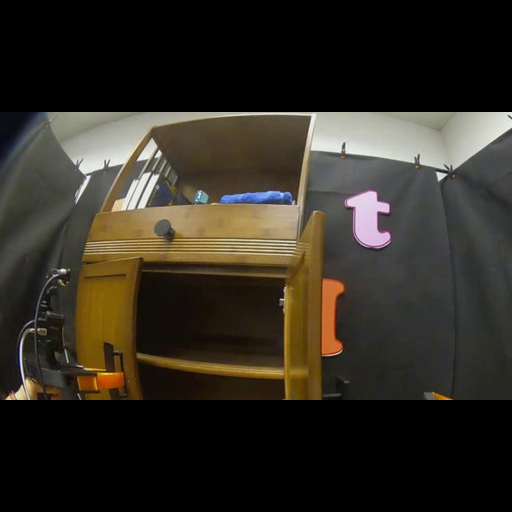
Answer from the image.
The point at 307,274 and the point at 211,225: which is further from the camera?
the point at 211,225

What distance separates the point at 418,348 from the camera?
approx. 0.809 meters

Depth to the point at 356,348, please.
approx. 0.869 meters

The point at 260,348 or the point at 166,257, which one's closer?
the point at 166,257

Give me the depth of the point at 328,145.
approx. 1.881 meters

